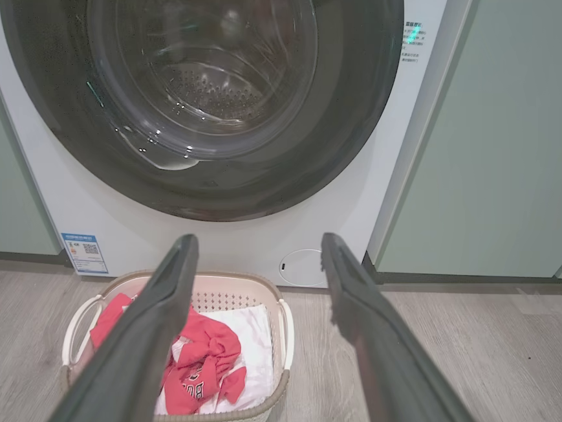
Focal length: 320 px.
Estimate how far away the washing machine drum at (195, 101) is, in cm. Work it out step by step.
True span ≈ 47.0 cm
Edge pixels: (33, 101), (385, 101)
Span in pixels = 385 − 33 = 352 px
Depth = focal length × true span ÷ span in pixels = 320 × 47.0 ÷ 352 = 42.7 cm
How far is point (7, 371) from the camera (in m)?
0.54
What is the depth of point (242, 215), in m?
0.52
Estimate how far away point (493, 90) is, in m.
0.45
